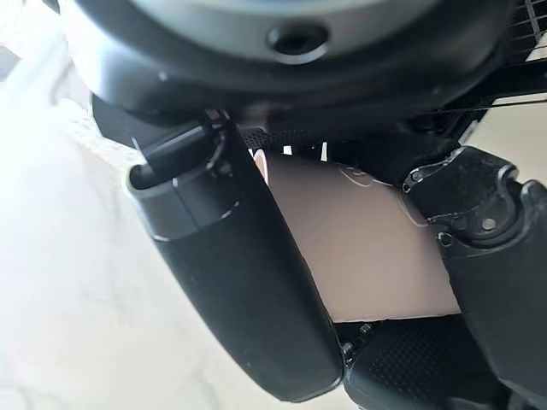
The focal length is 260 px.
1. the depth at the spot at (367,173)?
about 3.9 in
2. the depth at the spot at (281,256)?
about 2.7 in
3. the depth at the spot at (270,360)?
about 2.9 in
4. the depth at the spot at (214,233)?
about 2.4 in
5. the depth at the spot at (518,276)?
about 2.8 in
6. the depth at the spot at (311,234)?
about 3.4 in
